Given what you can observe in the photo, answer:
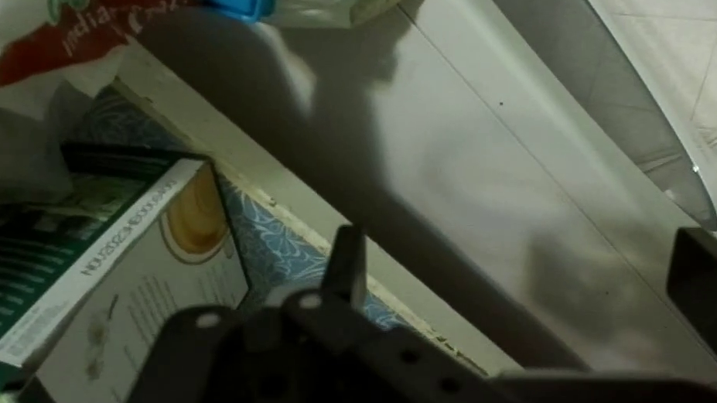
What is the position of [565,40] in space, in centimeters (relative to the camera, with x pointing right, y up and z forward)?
(17.3, 13.4, 45.7)

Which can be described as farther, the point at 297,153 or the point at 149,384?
the point at 297,153

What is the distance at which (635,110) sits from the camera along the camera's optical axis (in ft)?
1.53

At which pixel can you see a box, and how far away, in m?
(143, 294), 0.209 m

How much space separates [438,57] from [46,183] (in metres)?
0.18

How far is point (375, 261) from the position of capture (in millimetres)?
268

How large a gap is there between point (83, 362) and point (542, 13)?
0.41m

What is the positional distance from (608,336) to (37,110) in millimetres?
352

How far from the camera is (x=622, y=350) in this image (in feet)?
1.25

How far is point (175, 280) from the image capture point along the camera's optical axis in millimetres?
226

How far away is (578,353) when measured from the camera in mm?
397

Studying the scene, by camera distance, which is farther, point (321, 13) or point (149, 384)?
point (321, 13)

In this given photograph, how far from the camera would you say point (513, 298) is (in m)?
0.38

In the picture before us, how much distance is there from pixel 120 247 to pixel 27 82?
0.06 meters

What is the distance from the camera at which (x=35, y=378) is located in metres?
0.17

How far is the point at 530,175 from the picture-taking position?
12.28 inches

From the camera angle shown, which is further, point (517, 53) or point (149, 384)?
point (517, 53)

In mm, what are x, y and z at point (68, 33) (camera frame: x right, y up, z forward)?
(-84, 49, 172)
